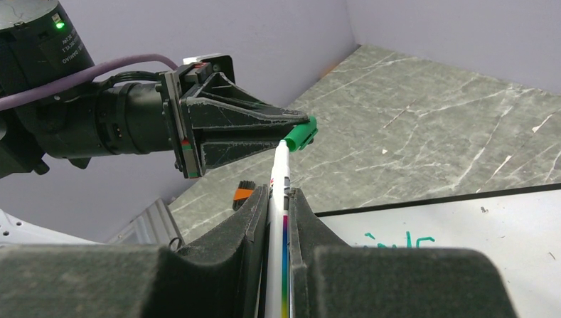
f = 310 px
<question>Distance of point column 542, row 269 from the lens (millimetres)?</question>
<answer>264 mm</answer>
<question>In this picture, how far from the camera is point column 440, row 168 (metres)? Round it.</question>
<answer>0.54 m</answer>
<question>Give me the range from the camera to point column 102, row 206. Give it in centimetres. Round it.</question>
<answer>75 cm</answer>
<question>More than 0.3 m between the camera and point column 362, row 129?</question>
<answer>yep</answer>
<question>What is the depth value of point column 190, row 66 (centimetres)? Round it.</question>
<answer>26 cm</answer>
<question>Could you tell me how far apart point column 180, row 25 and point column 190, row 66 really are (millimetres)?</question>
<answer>458 mm</answer>
